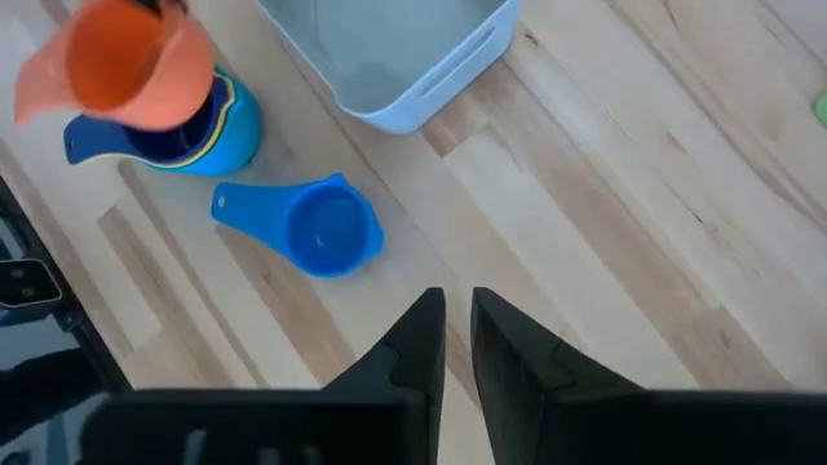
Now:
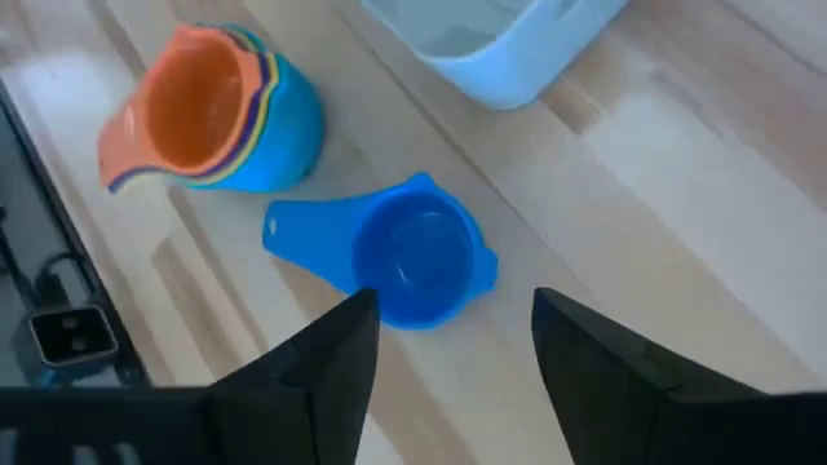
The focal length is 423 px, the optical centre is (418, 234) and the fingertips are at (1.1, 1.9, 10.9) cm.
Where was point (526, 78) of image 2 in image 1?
[409, 119]
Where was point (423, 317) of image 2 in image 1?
[331, 269]
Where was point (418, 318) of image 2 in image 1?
[327, 269]
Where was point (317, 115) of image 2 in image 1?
[258, 122]
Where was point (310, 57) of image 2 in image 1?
[255, 74]
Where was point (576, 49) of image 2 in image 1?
[444, 102]
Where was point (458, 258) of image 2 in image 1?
[357, 232]
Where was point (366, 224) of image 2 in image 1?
[296, 205]
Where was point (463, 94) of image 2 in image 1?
[370, 119]
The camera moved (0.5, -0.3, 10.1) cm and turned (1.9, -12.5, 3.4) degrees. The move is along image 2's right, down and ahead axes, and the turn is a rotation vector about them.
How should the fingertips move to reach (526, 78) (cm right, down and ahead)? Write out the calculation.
In image 1: (409, 119)
Lens distortion: small
Corrected for the turn = (409, 119) rotated by (-1.9, 12.5, -3.4) degrees = (495, 130)
Disparity in y = 130 - 78 = 52 px
Pixels from centre = 130 - 234 = -104 px
Depth = (focal length * move down - pixels from centre * move ahead) / disparity = (423 * (-0.3) - (-104) * 10.1) / 52 = (-126.9 - (-1050.4)) / 52 = 923.5 / 52 = 17.8 cm
Right of the camera = (x - centre x) * depth / focal length = (526 - 418) * 17.8 / 423 = 4.5 cm
Down from the camera = (y - centre y) * depth / focal length = (78 - 234) * 17.8 / 423 = -6.6 cm
Offset = (right, down, depth) - fingertips = (4.5, -6.6, 17.8) - (1.1, 1.9, 10.9) = (3.4, -8.5, 6.9) cm
Between the fingers? no
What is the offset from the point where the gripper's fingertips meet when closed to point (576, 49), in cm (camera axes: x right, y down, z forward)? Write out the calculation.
In image 1: (444, 102)
Lens distortion: small
Corrected for the turn = (444, 102) rotated by (-1.9, 12.5, -3.4) degrees = (531, 109)
Disparity in y = 109 - 49 = 60 px
Pixels from centre = 109 - 234 = -125 px
Depth = (focal length * move down - pixels from centre * move ahead) / disparity = (423 * (-0.3) - (-125) * 10.1) / 60 = (-126.9 - (-1262.5)) / 60 = 1135.6 / 60 = 18.9 cm
Right of the camera = (x - centre x) * depth / focal length = (576 - 418) * 18.9 / 423 = 7.1 cm
Down from the camera = (y - centre y) * depth / focal length = (49 - 234) * 18.9 / 423 = -8.3 cm
Offset = (right, down, depth) - fingertips = (7.1, -8.3, 18.9) - (1.1, 1.9, 10.9) = (6.0, -10.2, 8.0) cm
Between the fingers? no
